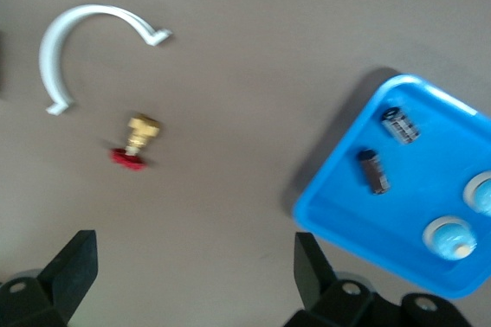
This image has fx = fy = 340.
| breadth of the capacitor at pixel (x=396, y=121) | 3.0 centimeters. |
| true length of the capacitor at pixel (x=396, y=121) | 5.3 centimeters. |
